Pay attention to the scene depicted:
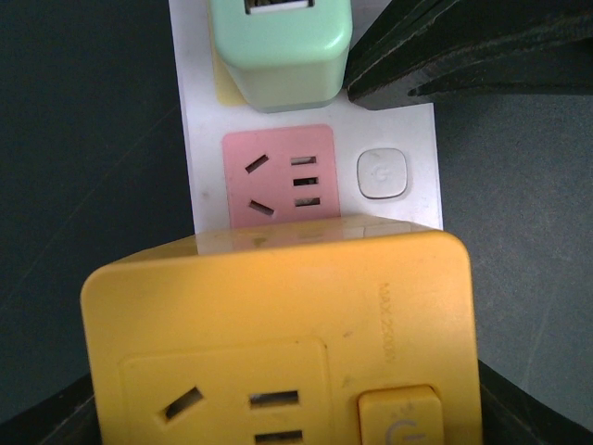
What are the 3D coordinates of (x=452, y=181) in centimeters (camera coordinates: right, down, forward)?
(6.0, -1.7, 14.0)

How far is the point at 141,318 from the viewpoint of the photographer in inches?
2.17

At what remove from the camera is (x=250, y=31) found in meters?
0.07

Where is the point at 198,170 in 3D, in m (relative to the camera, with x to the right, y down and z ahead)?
(-0.030, -0.017, 0.111)

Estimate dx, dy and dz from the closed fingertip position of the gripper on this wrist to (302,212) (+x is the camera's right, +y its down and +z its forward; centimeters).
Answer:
(0.1, -3.7, 1.5)

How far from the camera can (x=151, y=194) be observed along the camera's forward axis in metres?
0.14

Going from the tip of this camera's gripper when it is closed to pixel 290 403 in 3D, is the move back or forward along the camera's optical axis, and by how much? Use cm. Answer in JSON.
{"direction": "back", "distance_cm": 3.9}

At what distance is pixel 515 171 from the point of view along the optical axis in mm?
140

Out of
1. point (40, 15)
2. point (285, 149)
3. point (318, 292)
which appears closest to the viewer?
point (318, 292)

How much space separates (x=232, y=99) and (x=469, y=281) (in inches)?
3.35

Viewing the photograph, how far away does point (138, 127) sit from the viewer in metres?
0.14

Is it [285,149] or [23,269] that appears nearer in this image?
[285,149]

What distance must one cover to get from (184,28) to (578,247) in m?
0.17

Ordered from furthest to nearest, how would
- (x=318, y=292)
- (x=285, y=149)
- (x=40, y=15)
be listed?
(x=40, y=15)
(x=285, y=149)
(x=318, y=292)

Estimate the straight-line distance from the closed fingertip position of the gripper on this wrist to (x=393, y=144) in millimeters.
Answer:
66

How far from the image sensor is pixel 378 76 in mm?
85

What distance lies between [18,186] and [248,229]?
4.06 inches

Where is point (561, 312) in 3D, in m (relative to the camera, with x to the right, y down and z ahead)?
(0.107, 0.035, 0.145)

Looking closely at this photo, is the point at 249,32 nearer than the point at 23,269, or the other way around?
the point at 249,32

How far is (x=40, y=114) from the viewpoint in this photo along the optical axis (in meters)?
0.14

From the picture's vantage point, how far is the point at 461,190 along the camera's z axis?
0.14 metres

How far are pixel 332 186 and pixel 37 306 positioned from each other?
0.13 metres

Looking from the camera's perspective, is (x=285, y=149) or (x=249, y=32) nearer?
(x=249, y=32)

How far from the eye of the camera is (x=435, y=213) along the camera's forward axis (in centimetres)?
11.3

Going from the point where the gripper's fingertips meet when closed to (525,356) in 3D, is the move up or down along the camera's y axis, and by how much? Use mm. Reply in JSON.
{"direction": "down", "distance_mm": 20}

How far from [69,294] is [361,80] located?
0.442 feet
